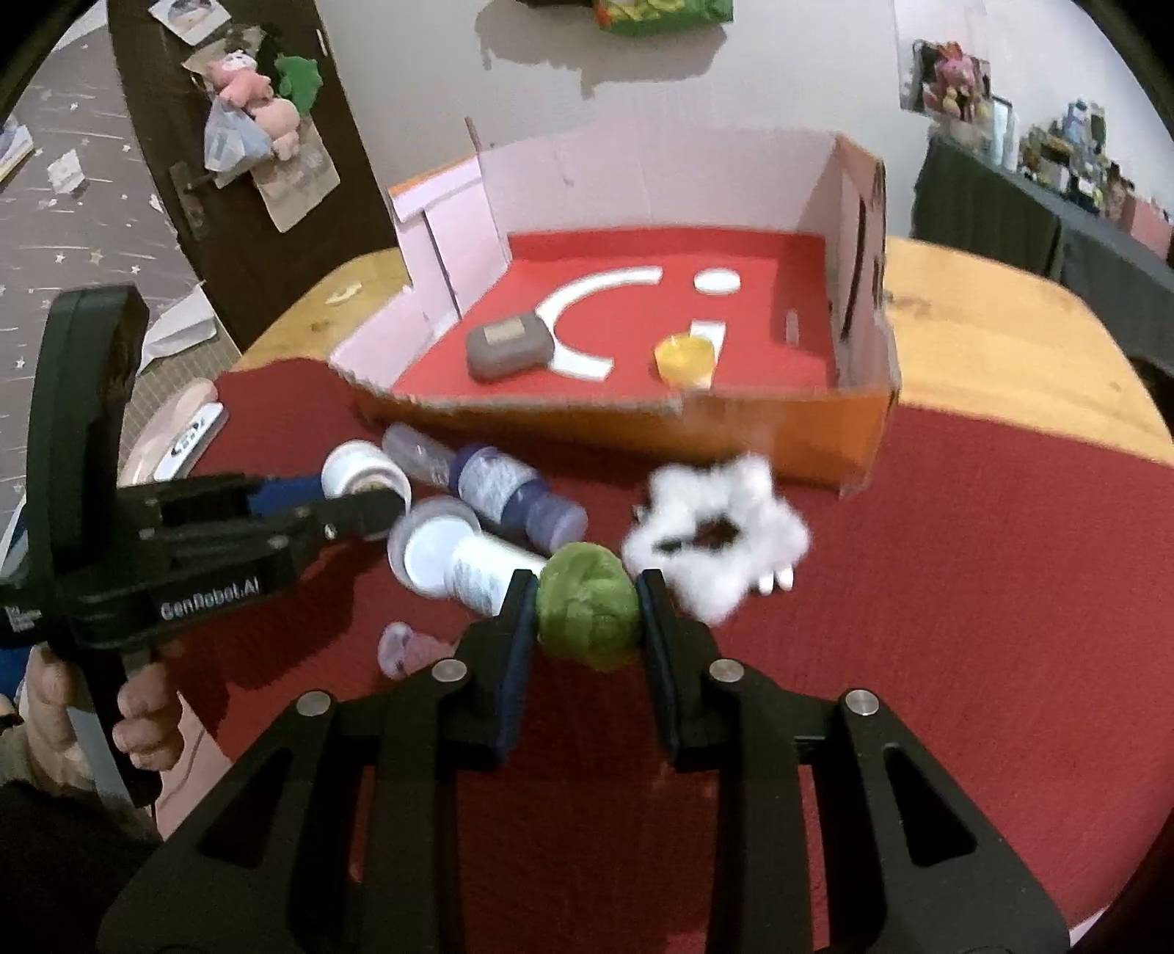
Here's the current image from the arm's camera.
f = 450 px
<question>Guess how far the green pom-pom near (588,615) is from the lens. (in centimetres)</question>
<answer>That's 10.0 cm.</answer>
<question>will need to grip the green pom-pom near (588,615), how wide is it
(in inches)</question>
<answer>1.0 in, roughly.</answer>
